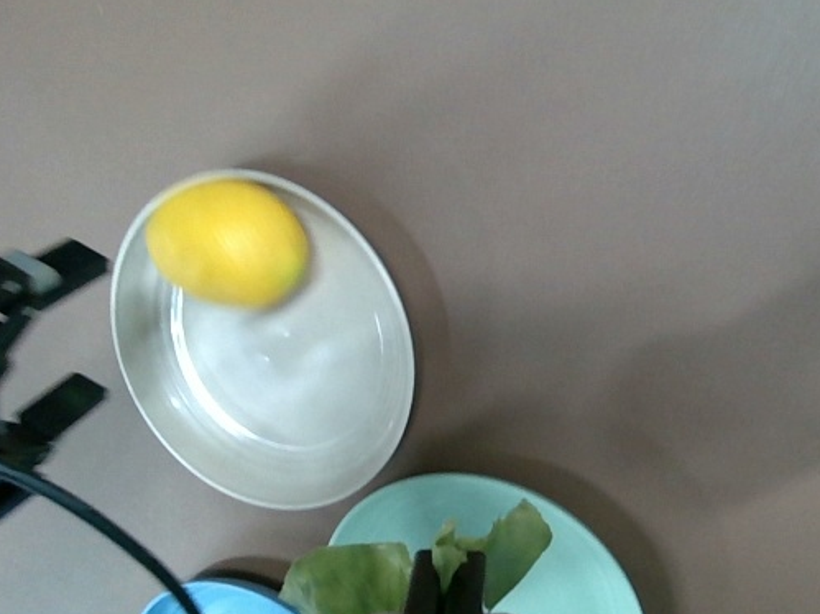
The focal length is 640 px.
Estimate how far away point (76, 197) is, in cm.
38.6
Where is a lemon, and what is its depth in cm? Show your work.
Position in the image: (222, 237)
Edge pixels: (147, 242), (308, 242)
Size in pixels = 308 − 147 = 161 px
Physical size ≈ 8.4 cm
Distance from the camera = focal length × physical size / size in pixels = 640 × 8.4 / 161 = 33.4 cm
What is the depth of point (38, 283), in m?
0.25
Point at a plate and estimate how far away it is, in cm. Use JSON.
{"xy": [281, 404], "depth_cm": 37.2}
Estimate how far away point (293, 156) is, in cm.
33.7
